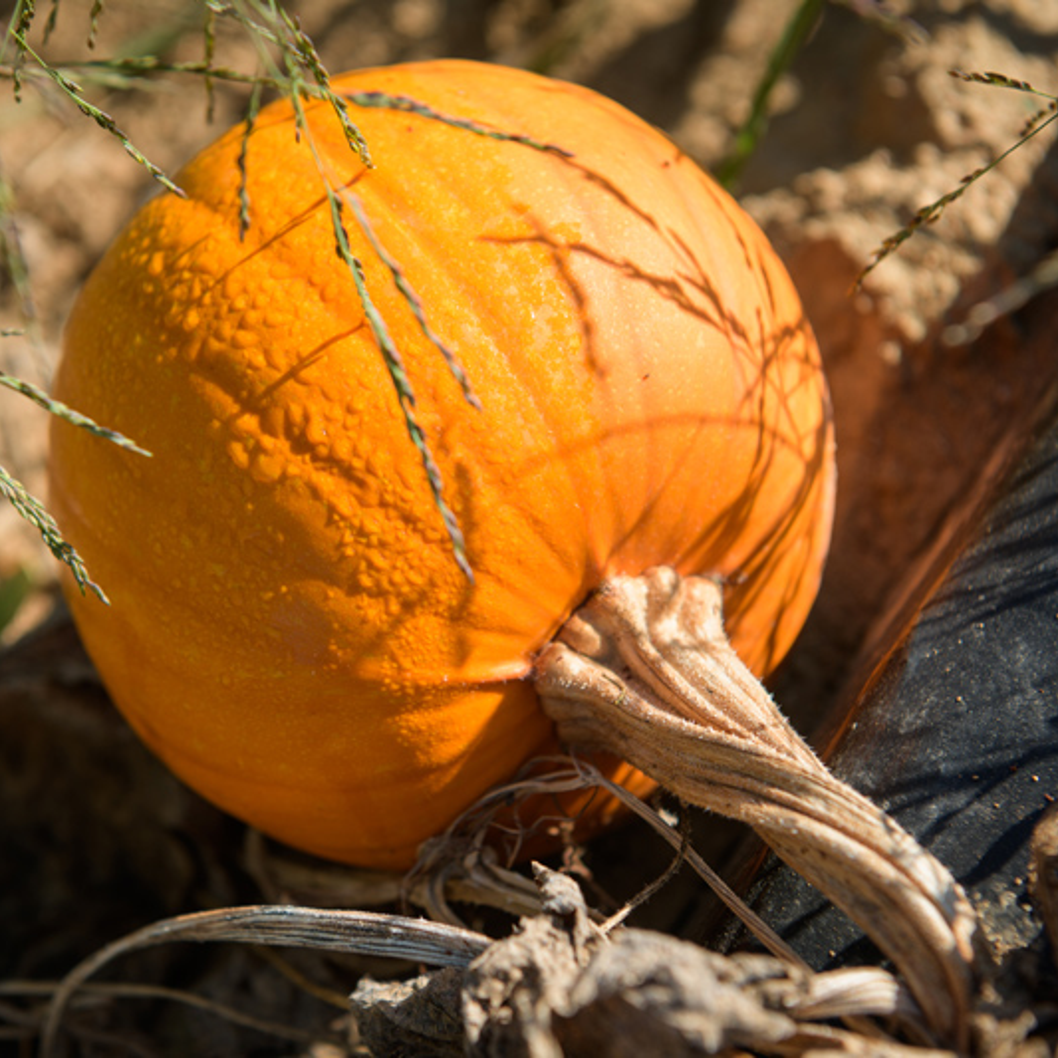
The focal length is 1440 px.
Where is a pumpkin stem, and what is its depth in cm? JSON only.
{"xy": [755, 771], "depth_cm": 27.8}
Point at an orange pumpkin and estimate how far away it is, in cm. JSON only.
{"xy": [336, 485], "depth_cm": 27.5}
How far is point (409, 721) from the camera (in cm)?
29.3
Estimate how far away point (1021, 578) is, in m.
0.31
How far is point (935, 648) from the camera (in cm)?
30.9
